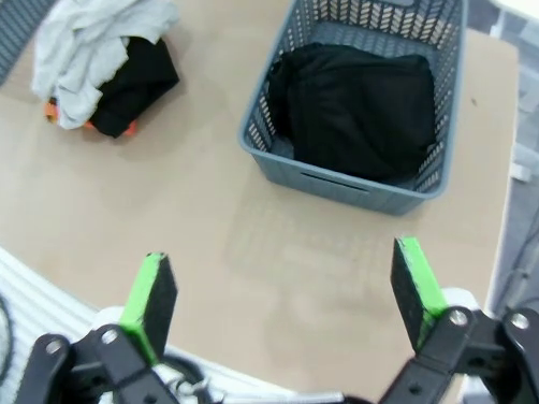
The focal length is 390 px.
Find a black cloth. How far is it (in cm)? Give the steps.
Location: (354, 109)
Endpoints: (268, 102), (434, 122)
Size in pixels = √((434 - 268)² + (122 - 102)²) = 167 px
Physical size ≈ 19.4 cm
Depth = focal length × physical size / size in pixels = 390 × 19.4 / 167 = 45.3 cm
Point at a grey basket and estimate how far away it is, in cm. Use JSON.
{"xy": [376, 11], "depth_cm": 55.6}
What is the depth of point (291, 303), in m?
0.458
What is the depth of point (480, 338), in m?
0.088
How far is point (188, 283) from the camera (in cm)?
47.1
